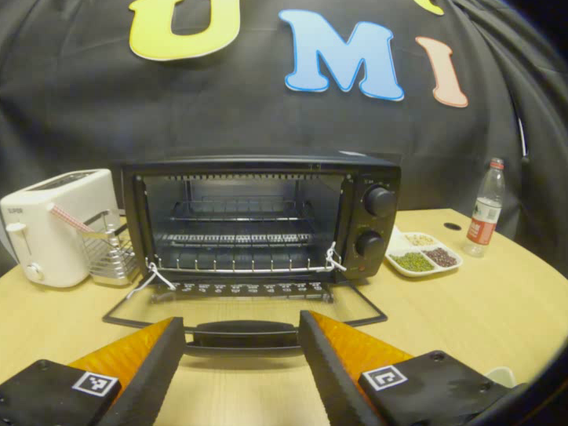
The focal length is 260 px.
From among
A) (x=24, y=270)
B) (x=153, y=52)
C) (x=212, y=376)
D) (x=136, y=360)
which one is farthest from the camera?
(x=153, y=52)

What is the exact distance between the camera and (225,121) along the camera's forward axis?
21.84 inches

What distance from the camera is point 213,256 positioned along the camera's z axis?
0.384 metres

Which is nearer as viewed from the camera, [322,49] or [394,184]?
[394,184]

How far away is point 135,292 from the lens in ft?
1.009

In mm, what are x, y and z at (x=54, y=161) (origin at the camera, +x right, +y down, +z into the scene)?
(-640, -169, 475)

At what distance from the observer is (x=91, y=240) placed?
0.987 ft

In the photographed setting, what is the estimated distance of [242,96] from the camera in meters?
0.541

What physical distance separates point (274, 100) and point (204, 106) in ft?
0.568

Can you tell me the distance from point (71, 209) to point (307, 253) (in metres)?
0.384

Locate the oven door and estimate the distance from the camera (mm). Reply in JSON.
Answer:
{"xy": [245, 314], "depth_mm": 304}

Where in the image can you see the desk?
[476,305]

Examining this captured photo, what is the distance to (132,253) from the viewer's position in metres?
0.340

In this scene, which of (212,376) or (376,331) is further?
(376,331)

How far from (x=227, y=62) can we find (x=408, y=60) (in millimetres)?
565

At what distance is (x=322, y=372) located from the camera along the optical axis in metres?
0.095

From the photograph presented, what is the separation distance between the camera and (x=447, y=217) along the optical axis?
0.666 meters

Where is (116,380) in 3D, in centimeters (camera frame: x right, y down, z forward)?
(-5.5, 7.1, 5.6)

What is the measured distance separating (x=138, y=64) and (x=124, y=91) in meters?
0.089
